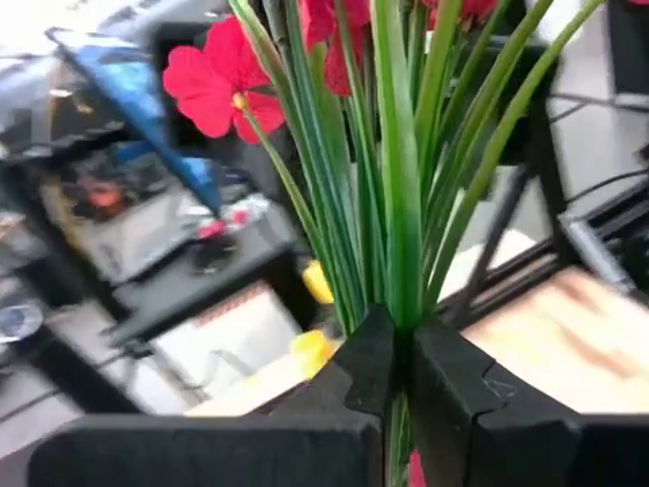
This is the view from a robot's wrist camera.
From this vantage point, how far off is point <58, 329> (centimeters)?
about 140.0 centimeters

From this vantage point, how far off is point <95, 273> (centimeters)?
about 96.5 centimeters

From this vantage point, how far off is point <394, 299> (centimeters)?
about 10.2 centimeters

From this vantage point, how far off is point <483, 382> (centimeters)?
about 6.5 centimeters

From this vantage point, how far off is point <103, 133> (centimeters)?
about 104.7 centimeters

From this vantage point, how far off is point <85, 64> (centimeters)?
about 77.7 centimeters

